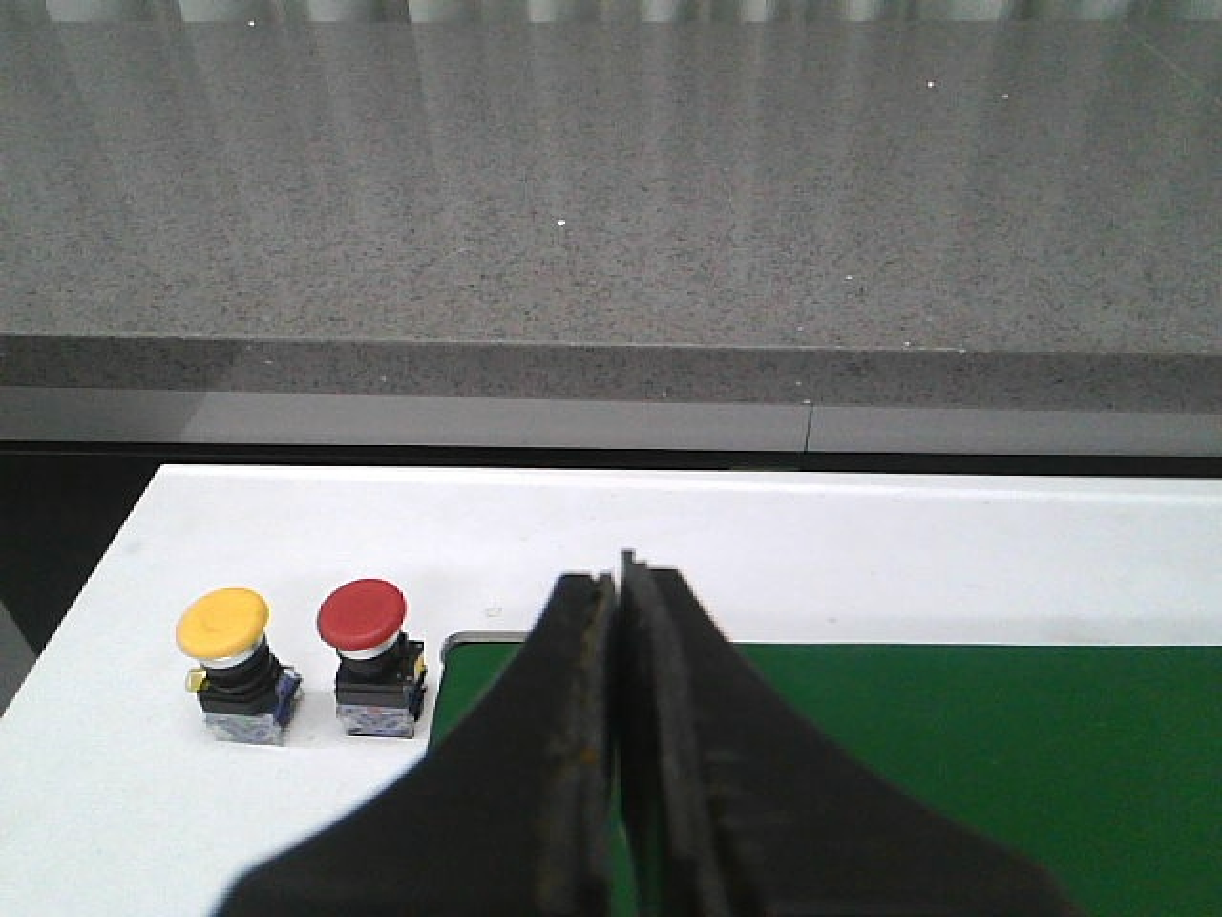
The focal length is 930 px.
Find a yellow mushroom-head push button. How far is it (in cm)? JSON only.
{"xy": [249, 692], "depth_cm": 42.9}
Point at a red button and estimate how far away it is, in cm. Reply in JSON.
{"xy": [363, 612], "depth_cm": 41.6}
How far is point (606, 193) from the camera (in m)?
0.691
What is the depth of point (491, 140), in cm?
77.2
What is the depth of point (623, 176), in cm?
71.4
